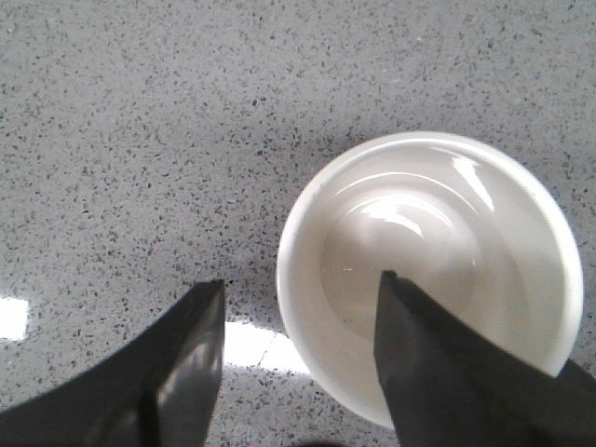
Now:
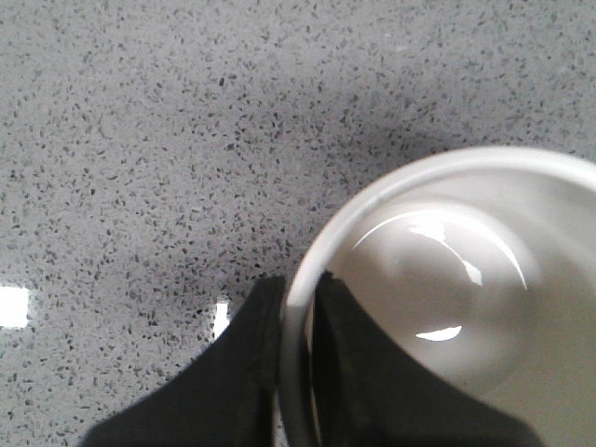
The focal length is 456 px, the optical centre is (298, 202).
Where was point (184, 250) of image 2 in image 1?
[221, 233]
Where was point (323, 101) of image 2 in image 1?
[333, 120]
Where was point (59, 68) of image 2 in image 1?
[125, 88]
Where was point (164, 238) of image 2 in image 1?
[205, 223]
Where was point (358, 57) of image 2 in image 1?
[360, 86]
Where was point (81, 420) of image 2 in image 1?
hidden
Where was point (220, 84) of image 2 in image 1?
[253, 104]
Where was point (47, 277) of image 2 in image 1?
[109, 253]
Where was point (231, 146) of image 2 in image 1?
[260, 152]
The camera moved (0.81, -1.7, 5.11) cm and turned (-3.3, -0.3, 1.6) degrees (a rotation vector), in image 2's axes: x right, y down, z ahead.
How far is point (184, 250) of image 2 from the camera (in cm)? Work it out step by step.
Match in image 1: (221, 233)
Lens distortion: small
Without the rotation = (221, 233) rotated by (3.3, 0.3, -1.6) degrees = (224, 209)
Shift in y = 209 - 250 = -41 px
Pixels from centre = 209 - 202 = 7 px
Depth = (focal length · move down - pixels from centre · move ahead) / shift = (456 · (-1.7) - 7 · 5.11) / (-41) = (-775.2 - 35.77) / (-41) = -810.97 / (-41) = 19.8 cm
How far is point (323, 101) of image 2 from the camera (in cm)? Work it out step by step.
Match in image 1: (333, 120)
Lens distortion: small
Without the rotation = (333, 120) rotated by (3.3, 0.3, -1.6) degrees = (333, 92)
Shift in x = 333 - 323 = 10 px
Pixels from centre = 333 - 298 = 35 px
Depth = (focal length · move right - pixels from centre · move ahead) / shift = (456 · 0.81 - 35 · 5.11) / 10 = (369.36 - 178.85) / 10 = 190.51 / 10 = 19.1 cm
